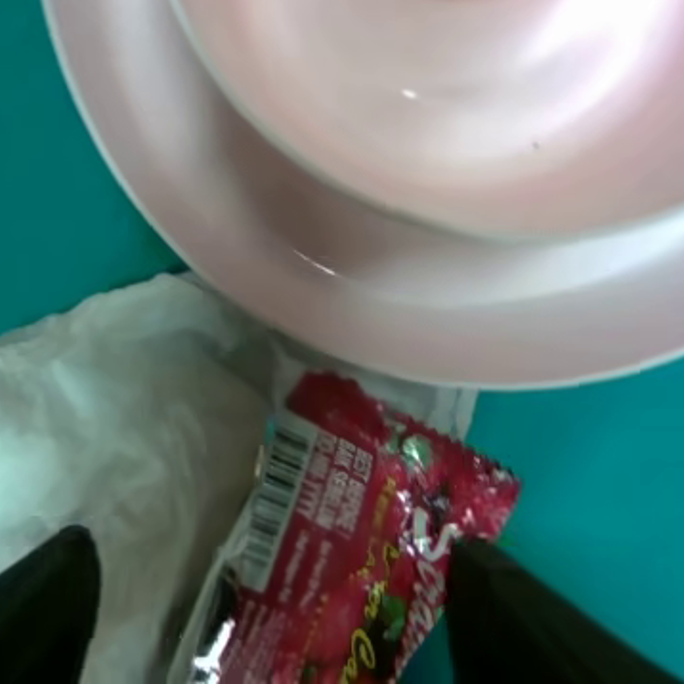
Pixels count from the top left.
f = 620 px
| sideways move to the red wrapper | 0.021 m right. |
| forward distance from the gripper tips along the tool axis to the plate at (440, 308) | 0.055 m. |
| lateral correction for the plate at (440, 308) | Right. |
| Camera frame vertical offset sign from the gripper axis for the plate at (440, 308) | Up. |
